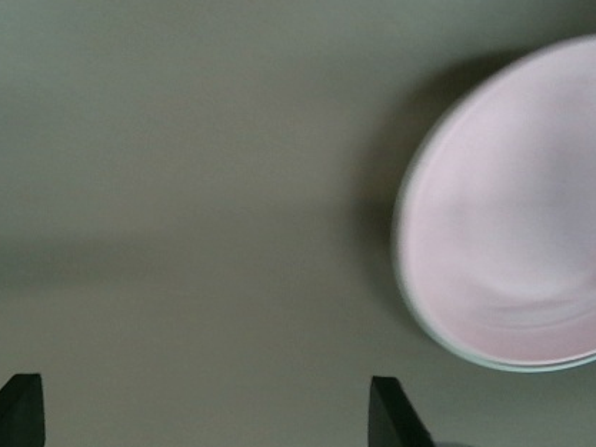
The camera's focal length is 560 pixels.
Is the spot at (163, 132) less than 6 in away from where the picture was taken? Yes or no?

No

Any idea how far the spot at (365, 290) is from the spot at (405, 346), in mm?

Approximately 51 mm.

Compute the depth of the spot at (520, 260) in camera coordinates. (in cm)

The camera is 36.2 cm from the spot at (520, 260).

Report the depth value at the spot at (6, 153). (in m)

Roughly 0.302 m.

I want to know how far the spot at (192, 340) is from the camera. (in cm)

It's about 35.7 cm away.

